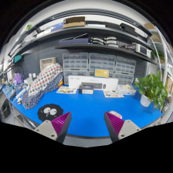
Tell me if the blue counter located at <93, 108> is beyond 90 cm from the camera. (Y/N) Answer: N
please estimate depth for the surface at <125, 68>
Answer in centimetres. Number only. Answer: 67.3
For this image, is the surface at <73, 93> less than 43 cm away from the camera? (Y/N) Answer: N
I'd like to know the distance between the yellow label located at <102, 73> and the surface at <125, 68>. Answer in centimetres. Number only. Answer: 30.6
For the log: distance between the blue counter located at <93, 108> and the round black mat located at <52, 112> (centimetres)? Number only. Answer: 30.4
